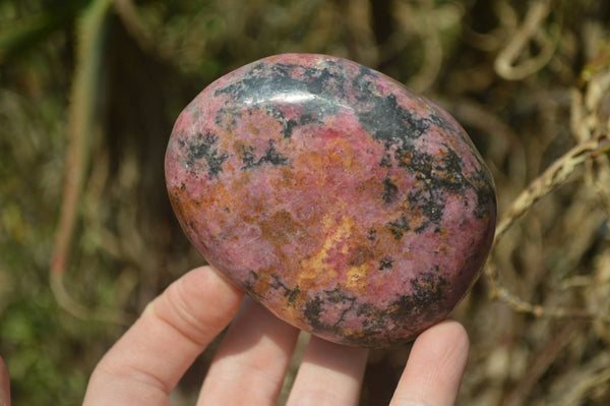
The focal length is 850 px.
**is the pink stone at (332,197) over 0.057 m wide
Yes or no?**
Yes.

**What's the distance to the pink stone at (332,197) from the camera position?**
~0.203 m.

